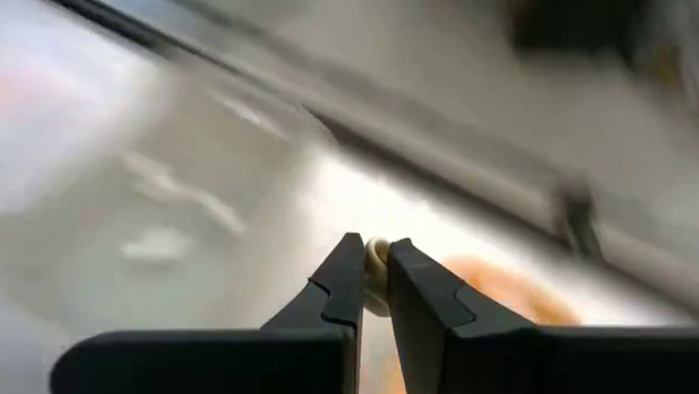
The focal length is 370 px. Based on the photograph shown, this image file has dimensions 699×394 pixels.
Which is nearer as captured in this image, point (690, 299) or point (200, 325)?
point (200, 325)

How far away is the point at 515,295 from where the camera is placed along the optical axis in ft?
0.797

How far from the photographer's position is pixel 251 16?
0.461 m

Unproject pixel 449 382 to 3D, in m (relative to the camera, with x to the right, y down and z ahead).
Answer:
(0.017, 0.031, 0.061)

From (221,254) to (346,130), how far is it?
17.0 cm

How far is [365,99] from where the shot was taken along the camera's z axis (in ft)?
1.311

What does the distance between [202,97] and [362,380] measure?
0.969 feet

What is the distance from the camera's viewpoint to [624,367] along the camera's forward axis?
3.6cm

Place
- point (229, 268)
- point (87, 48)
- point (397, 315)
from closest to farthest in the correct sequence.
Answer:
1. point (397, 315)
2. point (229, 268)
3. point (87, 48)

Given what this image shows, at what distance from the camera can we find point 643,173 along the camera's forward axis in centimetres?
40.5

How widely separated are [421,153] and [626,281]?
0.674 feet

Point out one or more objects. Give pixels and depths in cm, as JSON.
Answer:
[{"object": "pale trinket", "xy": [376, 261], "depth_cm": 10.6}]

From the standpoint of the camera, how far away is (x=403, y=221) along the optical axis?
320mm

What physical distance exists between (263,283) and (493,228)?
0.668 feet

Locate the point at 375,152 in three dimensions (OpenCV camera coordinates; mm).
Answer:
(25, -43, 357)

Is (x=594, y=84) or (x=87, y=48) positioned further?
(x=594, y=84)

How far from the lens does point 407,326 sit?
3.25 inches

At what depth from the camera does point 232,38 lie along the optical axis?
1.406 feet
